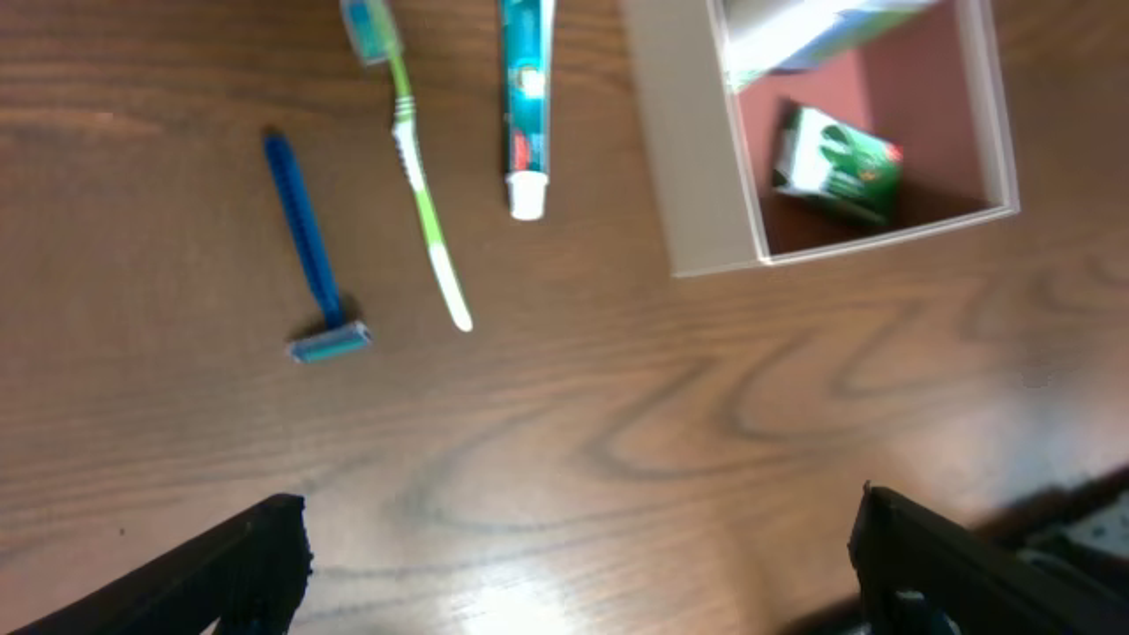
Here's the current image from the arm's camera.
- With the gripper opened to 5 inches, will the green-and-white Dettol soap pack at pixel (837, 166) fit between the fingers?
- Yes.
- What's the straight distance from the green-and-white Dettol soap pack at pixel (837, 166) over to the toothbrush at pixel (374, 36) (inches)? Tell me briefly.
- Estimated: 12 inches.
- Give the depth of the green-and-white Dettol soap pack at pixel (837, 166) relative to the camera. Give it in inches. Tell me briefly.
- The green-and-white Dettol soap pack at pixel (837, 166) sits about 15 inches away.
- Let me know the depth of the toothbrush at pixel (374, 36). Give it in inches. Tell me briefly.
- 12 inches.
